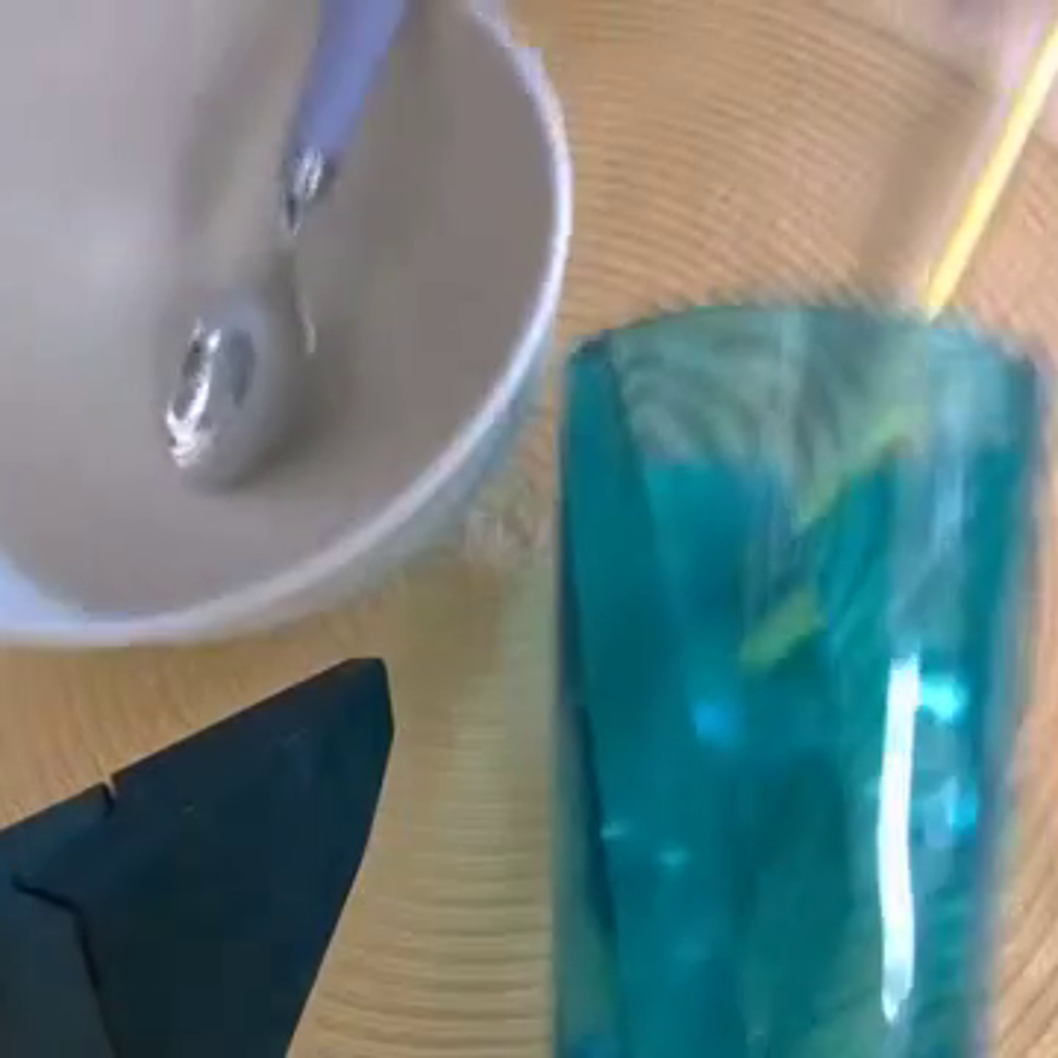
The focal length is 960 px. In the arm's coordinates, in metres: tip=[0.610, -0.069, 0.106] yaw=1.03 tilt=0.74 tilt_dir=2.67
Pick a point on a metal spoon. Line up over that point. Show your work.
Metal spoon: pixel (221, 383)
Going straight down, the gripper lands at: (738, 792)
Offset right in the picture ≈ -0.124 m
Offset up in the picture ≈ 0.096 m
Picture right, in the arm's axes = (cos(yaw), sin(yaw)) = (cos(1.03), sin(1.03)) = (0.515, 0.857)
Picture up, in the arm's axes = (-sin(yaw), cos(yaw)) = (-0.857, 0.515)
Move = offset right · picture right + offset up · picture up = -0.124 · (0.515, 0.857) + 0.096 · (-0.857, 0.515) = (-0.146, -0.057) m
New position = tip + move = (0.610, -0.069) + (-0.146, -0.057) = (0.464, -0.126) m
Length of the move = √((-0.146)² + (-0.057)²) = 0.157 m
Lined up before moving (within 0.02 m)? 0.157 ≥ 0.02, so no
